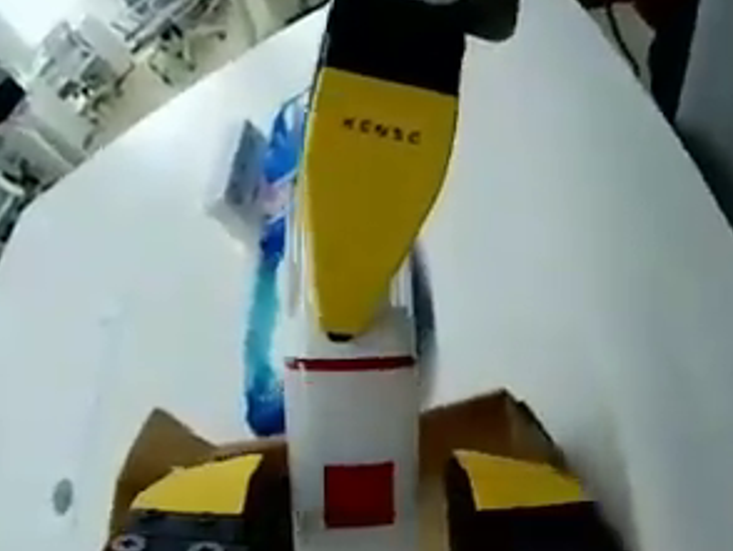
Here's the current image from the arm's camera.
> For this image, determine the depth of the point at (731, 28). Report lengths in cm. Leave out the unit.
22.4
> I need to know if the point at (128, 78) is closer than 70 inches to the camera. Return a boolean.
false
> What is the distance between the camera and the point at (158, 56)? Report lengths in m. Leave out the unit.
3.854
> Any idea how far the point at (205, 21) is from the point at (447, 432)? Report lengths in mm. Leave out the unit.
4179
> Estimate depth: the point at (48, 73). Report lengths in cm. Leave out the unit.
379.0
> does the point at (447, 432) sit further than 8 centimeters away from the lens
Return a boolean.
true
